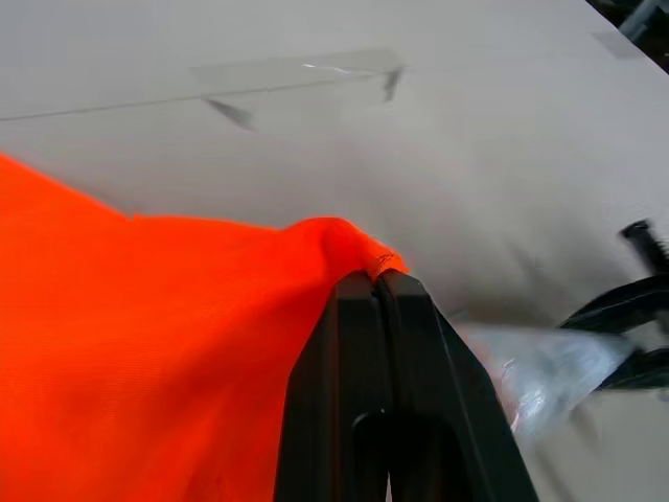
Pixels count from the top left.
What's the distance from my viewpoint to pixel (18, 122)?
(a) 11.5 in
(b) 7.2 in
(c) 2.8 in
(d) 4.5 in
(b) 7.2 in
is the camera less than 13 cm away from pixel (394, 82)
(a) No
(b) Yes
(a) No
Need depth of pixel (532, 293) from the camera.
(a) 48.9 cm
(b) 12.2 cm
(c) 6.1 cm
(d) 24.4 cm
(d) 24.4 cm
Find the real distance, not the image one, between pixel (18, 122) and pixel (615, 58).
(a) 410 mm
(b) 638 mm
(b) 638 mm
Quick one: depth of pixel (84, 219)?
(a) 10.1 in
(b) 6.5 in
(b) 6.5 in
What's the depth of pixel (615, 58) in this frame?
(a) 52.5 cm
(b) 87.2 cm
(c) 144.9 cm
(a) 52.5 cm
